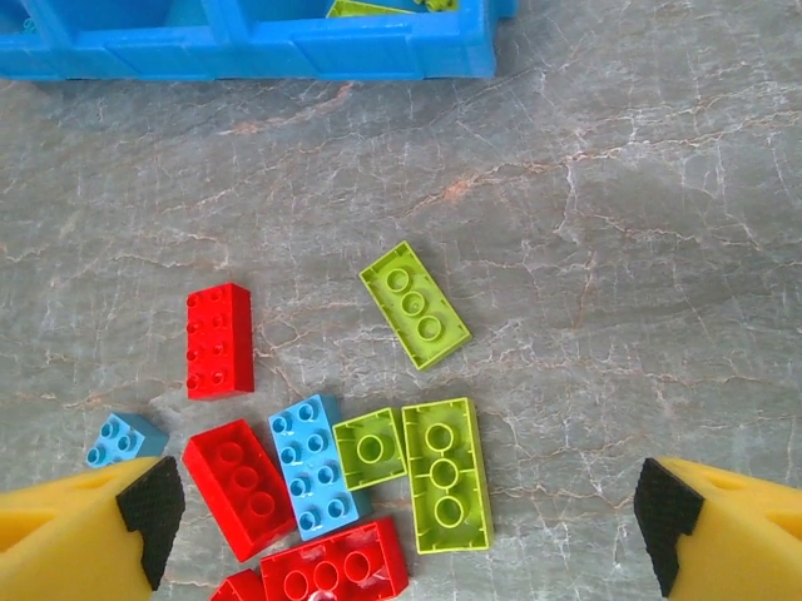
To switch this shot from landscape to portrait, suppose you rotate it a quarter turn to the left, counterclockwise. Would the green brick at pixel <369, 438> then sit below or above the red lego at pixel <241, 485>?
Above
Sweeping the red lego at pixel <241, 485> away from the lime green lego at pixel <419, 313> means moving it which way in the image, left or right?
Left
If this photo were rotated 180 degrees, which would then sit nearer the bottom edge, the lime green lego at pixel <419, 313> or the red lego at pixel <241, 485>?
The lime green lego
